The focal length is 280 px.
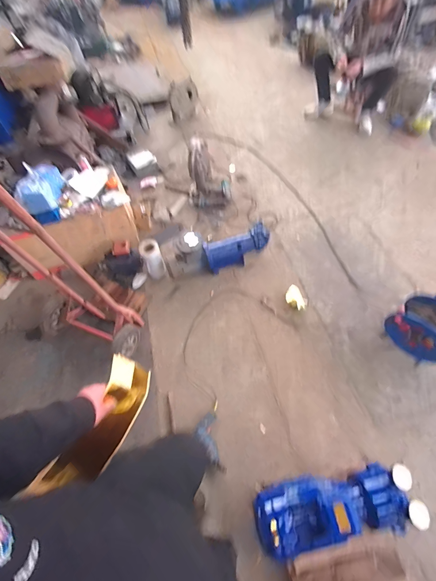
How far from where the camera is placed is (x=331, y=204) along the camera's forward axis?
86.38 inches

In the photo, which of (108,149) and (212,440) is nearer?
(212,440)

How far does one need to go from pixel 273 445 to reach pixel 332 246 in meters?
1.333

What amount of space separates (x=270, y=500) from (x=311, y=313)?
3.204 feet

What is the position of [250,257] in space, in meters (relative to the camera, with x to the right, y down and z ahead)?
(0.213, -0.219, 1.849)

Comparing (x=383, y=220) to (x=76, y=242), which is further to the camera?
(x=383, y=220)

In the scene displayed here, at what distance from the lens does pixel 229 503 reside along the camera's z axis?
4.158 feet

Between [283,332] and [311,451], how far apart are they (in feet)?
2.014

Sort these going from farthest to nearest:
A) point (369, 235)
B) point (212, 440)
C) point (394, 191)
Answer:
point (394, 191) > point (369, 235) > point (212, 440)

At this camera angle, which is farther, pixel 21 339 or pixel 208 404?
pixel 21 339

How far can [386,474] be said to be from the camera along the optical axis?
107.3cm

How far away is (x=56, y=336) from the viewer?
1.630 m

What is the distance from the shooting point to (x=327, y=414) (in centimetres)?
141.7

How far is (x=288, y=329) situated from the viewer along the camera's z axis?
5.483 feet

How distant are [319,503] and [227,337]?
878 millimetres

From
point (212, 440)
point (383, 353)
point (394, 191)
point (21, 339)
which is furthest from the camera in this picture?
point (394, 191)

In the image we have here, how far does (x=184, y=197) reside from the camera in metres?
2.204

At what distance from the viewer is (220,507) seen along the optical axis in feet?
4.151

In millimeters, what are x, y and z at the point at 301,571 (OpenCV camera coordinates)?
(318, 1064, 1071)

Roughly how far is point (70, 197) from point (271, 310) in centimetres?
137.7

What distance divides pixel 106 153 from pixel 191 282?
1.448m

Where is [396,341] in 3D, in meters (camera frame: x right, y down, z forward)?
(0.890, 0.254, 1.406)

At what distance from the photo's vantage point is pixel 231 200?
2.195m
